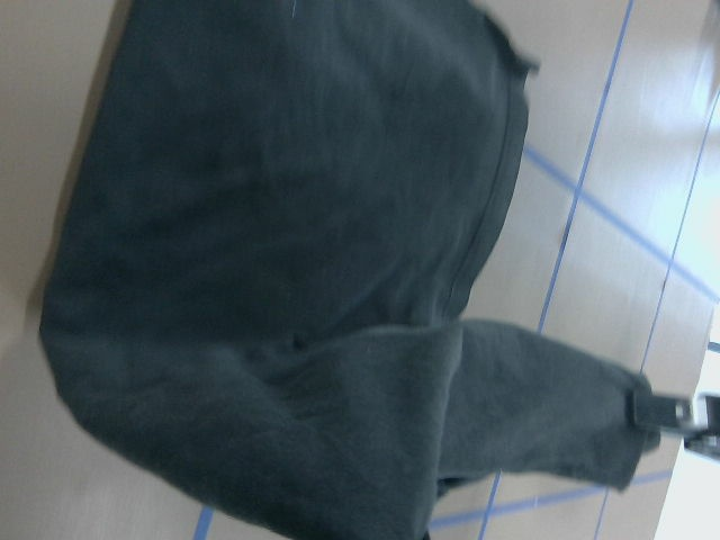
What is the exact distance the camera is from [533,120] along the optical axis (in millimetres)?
545

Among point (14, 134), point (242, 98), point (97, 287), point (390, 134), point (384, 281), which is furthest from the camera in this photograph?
point (384, 281)

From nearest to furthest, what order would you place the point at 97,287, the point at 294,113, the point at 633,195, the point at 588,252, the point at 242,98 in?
the point at 97,287, the point at 242,98, the point at 294,113, the point at 588,252, the point at 633,195

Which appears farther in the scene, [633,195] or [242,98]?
[633,195]

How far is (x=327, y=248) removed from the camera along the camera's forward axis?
388 millimetres

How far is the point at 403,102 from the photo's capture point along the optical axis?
0.405 metres

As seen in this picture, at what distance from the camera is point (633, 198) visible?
2.470 feet

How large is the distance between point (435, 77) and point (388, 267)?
15.8cm

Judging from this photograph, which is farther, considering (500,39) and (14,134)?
(500,39)

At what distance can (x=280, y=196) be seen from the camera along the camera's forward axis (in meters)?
0.351

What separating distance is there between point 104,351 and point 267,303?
10.6cm

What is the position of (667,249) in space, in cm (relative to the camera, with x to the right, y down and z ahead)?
(52.1, -4.1, 88.7)

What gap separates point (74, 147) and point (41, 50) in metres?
0.047

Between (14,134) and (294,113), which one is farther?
(294,113)

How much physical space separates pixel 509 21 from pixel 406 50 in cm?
15.2

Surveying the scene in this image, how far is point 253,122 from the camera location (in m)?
0.326

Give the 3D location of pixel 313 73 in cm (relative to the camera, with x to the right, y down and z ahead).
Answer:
(-3.1, -13.2, 34.7)

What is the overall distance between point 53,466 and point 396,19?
0.365 m

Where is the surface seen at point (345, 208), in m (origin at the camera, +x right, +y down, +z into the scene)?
(-0.011, -0.048, 0.391)

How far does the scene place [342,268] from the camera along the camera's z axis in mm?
402

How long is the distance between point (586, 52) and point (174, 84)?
49.0 cm

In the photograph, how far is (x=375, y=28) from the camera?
0.372 m

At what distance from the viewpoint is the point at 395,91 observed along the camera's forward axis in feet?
1.302
